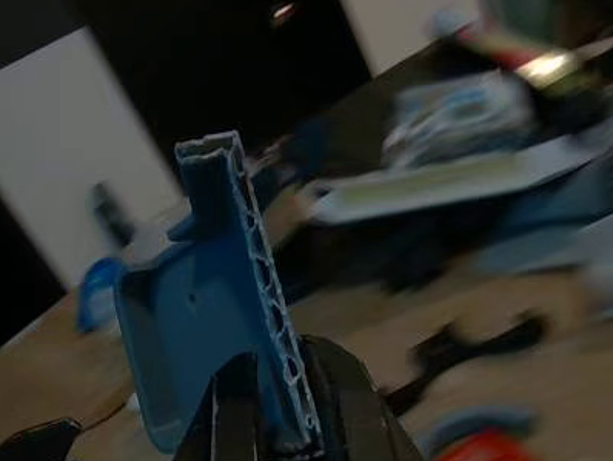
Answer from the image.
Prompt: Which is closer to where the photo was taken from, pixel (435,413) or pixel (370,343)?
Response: Measured from the camera, the closer of pixel (435,413) and pixel (370,343) is pixel (435,413).

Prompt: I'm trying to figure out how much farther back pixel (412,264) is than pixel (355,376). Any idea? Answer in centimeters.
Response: The depth of pixel (412,264) exceeds that of pixel (355,376) by 30.5 cm.

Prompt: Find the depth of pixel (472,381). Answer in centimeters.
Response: From the viewpoint of this photo, pixel (472,381) is 29.2 cm away.

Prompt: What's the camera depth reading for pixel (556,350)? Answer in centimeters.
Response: Along the camera's viewing axis, pixel (556,350) is 28.9 cm out.

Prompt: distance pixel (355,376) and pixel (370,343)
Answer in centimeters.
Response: The distance from pixel (355,376) to pixel (370,343) is 26.8 cm.

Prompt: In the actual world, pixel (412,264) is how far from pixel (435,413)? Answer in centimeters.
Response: The direct distance between pixel (412,264) and pixel (435,413) works out to 12.9 cm.

